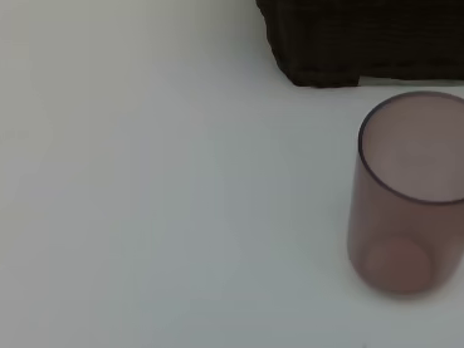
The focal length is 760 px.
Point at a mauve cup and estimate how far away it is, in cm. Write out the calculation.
Location: (430, 161)
Endpoints: (416, 291), (438, 93)
Apparent size = √((438 − 416)² + (291 − 93)²) = 199 px
Physical size ≈ 10.4 cm
Depth = focal length × physical size ÷ apparent size = 760 × 10.4 ÷ 199 = 39.7 cm
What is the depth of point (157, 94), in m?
0.502
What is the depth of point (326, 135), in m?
0.488
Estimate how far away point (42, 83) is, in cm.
50.4
